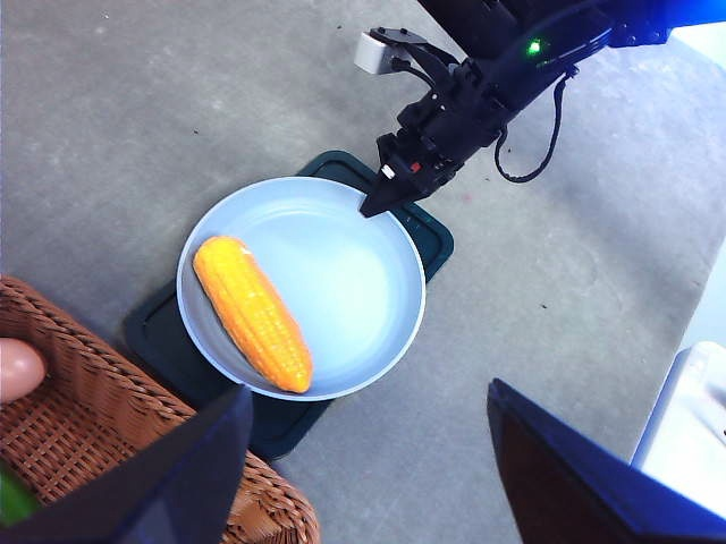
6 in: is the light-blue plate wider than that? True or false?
true
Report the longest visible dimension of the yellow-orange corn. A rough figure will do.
Estimated 6 in.
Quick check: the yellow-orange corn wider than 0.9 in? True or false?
true
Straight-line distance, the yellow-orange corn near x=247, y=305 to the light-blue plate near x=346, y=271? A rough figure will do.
approx 4 in
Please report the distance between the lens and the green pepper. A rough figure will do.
12 in from the camera.
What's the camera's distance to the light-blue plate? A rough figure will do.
Maybe 18 in.
